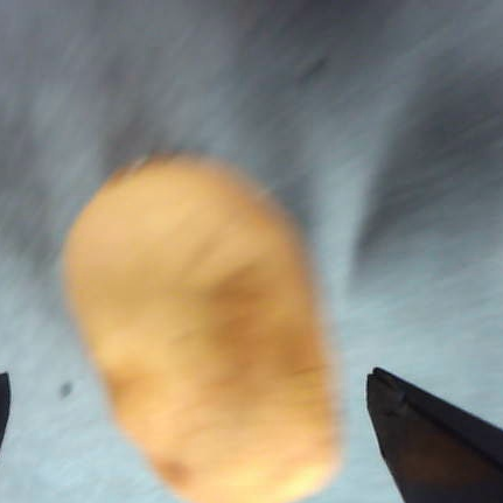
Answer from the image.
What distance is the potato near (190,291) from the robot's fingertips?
1.3 in
